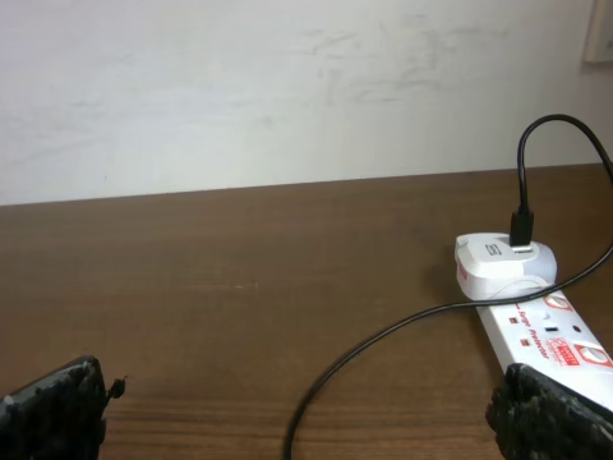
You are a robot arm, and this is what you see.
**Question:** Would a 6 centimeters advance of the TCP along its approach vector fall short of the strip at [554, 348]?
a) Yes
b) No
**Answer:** a

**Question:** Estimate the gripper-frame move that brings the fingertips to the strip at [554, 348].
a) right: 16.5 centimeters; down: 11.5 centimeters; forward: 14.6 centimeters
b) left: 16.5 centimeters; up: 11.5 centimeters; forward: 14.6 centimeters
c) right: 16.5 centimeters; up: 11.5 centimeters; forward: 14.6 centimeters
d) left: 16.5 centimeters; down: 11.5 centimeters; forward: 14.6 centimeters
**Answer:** a

